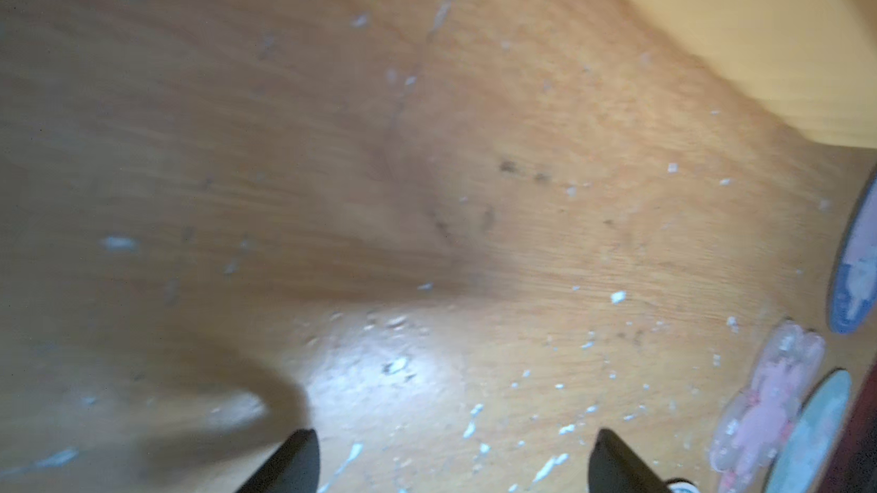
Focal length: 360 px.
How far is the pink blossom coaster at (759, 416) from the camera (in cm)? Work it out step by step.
Physical size: about 14.4 cm
Edge pixels: (719, 483), (813, 332)
Apparent size = sqrt((813 - 719)^2 + (483 - 332)^2) = 178 px
Distance = focal length * physical size / apparent size = 360 * 14.4 / 178 = 29.1 cm
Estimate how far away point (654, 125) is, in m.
0.140
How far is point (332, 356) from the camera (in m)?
0.101
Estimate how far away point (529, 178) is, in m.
0.118
